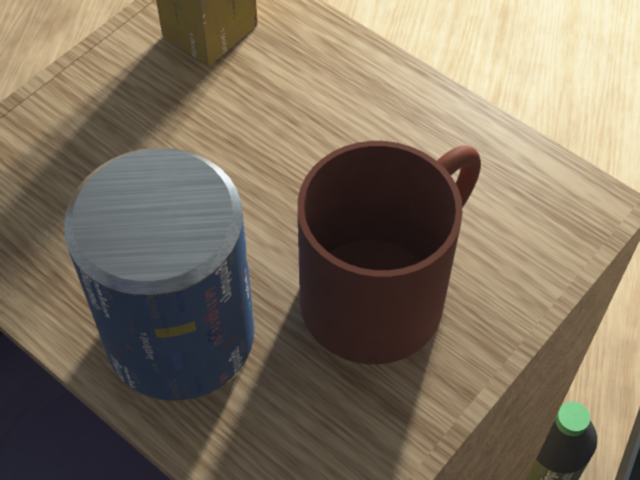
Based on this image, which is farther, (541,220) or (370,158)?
(541,220)

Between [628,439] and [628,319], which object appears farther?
[628,319]

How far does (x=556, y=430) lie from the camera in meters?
1.008

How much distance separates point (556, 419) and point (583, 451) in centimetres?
4.5

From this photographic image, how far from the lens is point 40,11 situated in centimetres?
149.8

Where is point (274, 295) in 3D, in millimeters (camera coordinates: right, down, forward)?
(-23, 28, 541)

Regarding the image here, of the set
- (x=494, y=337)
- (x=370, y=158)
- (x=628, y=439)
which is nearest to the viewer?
(x=370, y=158)

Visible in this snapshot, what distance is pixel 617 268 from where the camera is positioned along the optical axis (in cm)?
58.9

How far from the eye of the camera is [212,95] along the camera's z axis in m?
0.614

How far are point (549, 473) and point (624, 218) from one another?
0.533 meters

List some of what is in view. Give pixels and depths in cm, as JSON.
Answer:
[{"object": "can", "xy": [164, 270], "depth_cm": 42.0}, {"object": "mug", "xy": [380, 230], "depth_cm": 54.6}]

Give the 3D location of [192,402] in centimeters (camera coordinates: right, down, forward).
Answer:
(-6.2, 7.8, 50.9)

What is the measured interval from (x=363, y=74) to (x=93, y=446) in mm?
280

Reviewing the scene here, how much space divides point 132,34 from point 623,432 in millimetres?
759

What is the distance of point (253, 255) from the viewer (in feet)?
1.819

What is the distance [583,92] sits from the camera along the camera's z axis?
4.656 ft

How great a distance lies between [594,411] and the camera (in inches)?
45.97

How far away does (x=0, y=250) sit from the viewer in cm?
55.5
